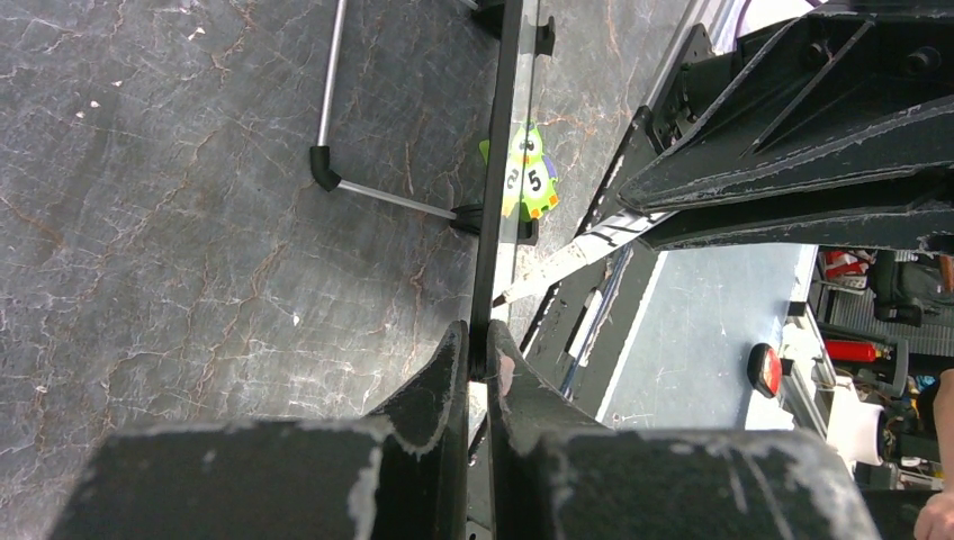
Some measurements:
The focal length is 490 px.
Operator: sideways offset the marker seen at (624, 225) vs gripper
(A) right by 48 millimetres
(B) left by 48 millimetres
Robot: (A) right by 48 millimetres
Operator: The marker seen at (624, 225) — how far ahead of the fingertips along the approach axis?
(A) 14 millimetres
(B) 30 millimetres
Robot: (B) 30 millimetres
